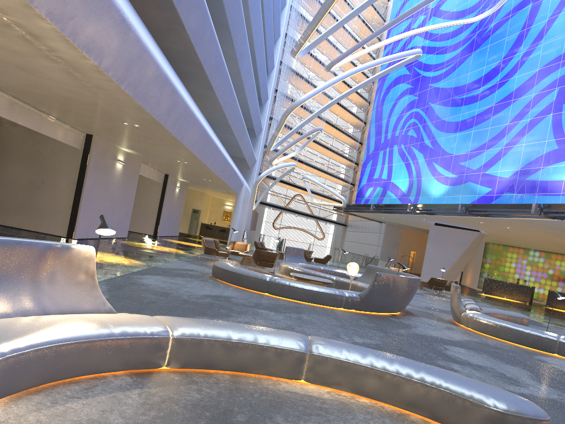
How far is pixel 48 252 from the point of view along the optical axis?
4.26 meters

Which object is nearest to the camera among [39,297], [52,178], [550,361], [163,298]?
[39,297]

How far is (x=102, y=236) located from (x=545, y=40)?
22882 millimetres

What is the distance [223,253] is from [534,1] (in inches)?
846

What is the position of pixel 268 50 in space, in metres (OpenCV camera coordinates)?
(-0.95, -12.54, 34.43)

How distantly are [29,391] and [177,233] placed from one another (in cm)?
2863

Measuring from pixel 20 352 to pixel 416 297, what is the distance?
1704 cm

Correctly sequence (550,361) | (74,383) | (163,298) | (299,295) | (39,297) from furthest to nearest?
(299,295) → (550,361) → (163,298) → (39,297) → (74,383)

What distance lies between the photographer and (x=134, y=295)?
26.0ft

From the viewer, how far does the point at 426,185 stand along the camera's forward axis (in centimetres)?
3196

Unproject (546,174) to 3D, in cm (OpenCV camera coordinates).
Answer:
(1230, -254, 2278)

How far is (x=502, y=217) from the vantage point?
23.8 meters

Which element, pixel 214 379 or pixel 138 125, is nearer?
pixel 214 379

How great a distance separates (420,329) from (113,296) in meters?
6.25

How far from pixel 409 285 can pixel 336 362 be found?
7355 mm

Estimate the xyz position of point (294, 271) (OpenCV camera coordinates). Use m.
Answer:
(0.41, 1.41, 16.21)

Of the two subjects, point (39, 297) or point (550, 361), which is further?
point (550, 361)

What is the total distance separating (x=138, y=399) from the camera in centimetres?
371

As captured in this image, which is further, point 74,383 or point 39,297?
point 39,297

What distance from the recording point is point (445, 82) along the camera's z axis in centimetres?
3209

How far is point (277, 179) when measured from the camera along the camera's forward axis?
118 feet

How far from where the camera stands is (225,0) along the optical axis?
16.1m

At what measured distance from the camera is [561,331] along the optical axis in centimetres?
1596
